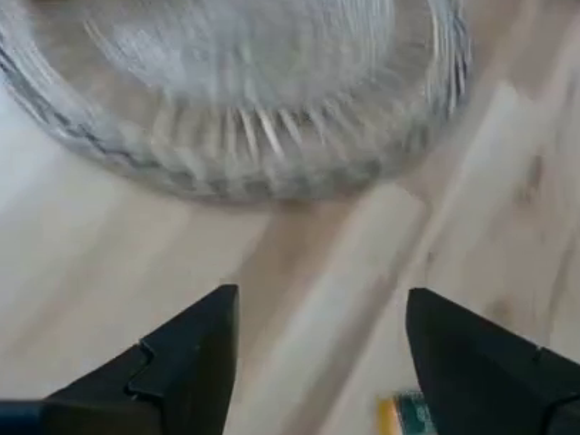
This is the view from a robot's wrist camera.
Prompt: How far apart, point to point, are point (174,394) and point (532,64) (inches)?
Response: About 16.7 inches

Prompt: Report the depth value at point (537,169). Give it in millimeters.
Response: About 338 millimeters

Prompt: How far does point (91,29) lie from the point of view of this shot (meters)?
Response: About 0.329 meters

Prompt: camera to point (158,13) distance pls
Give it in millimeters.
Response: About 346 millimeters

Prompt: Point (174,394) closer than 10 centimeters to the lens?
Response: Yep

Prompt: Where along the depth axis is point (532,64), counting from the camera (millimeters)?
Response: About 390 millimeters

